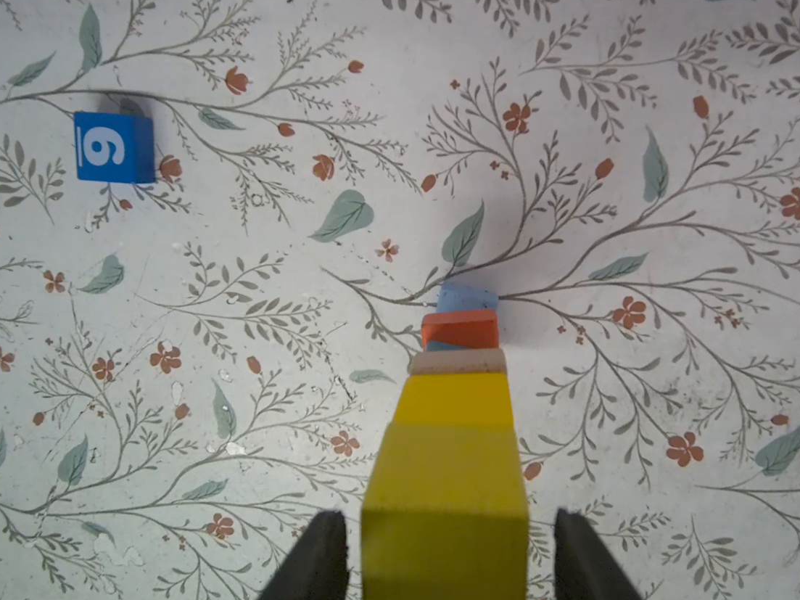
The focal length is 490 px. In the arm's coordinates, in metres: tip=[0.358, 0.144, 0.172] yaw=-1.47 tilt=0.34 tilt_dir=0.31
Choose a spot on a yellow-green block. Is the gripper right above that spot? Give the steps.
Yellow-green block: pixel (447, 500)
Where the gripper would land: (444, 541)
Error right in the picture ≈ 0.001 m
Error up in the picture ≈ 0.012 m
Picture right, in the arm's axes = (cos(yaw), sin(yaw)) = (cos(-1.47), sin(-1.47)) = (0.101, -0.995)
Picture up, in the arm's axes = (-sin(yaw), cos(yaw)) = (0.995, 0.101)
Move = error right × picture right + error up × picture up = 0.001 × (0.101, -0.995) + 0.012 × (0.995, 0.101) = (0.012, 0.000) m
New position = tip + move = (0.358, 0.144) + (0.012, 0.000) = (0.370, 0.144) m
Length of the move = √(0.012² + 0.000²) = 0.012 m
Lined up (within 0.02 m)? 0.012 < 0.02, so yes
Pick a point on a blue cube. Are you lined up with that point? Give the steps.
Blue cube: pixel (113, 141)
Where the gripper would land: (444, 541)
Error right in the picture ≈ -0.165 m
Error up in the picture ≈ 0.086 m
Picture right, in the arm's axes = (cos(yaw), sin(yaw)) = (cos(-1.47), sin(-1.47)) = (0.101, -0.995)
Picture up, in the arm's axes = (-sin(yaw), cos(yaw)) = (0.995, 0.101)
Move = error right × picture right + error up × picture up = -0.165 × (0.101, -0.995) + 0.086 × (0.995, 0.101) = (0.069, 0.173) m
New position = tip + move = (0.358, 0.144) + (0.069, 0.173) = (0.427, 0.317) m
Length of the move = √(0.069² + 0.173²) = 0.186 m
Lined up (within 0.02 m)? 0.186 ≥ 0.02, so no
